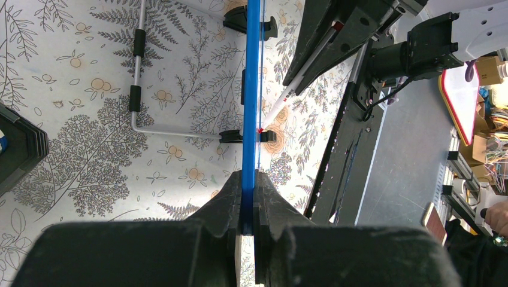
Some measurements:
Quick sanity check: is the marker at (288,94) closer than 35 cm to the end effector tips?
yes
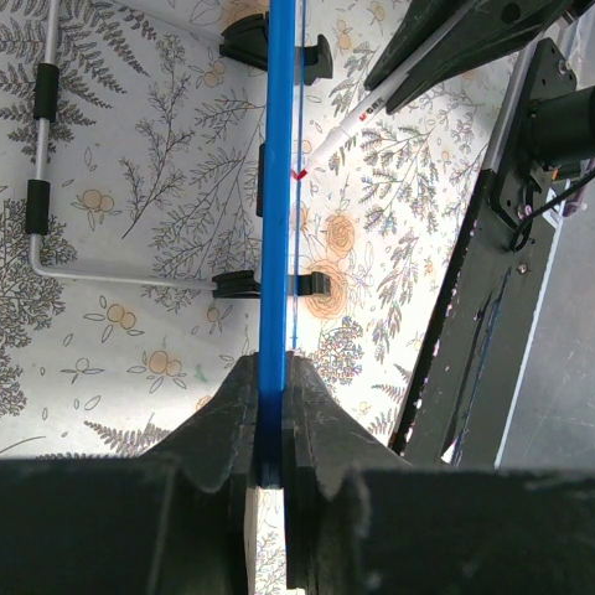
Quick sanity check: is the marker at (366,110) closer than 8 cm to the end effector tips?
no
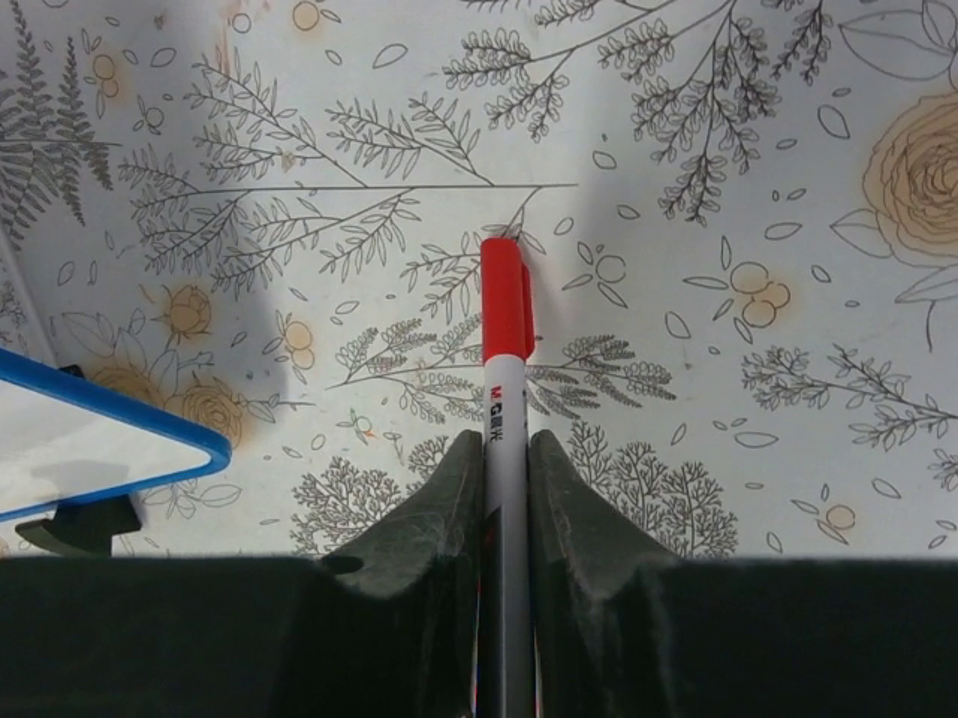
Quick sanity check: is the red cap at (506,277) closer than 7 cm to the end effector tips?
yes
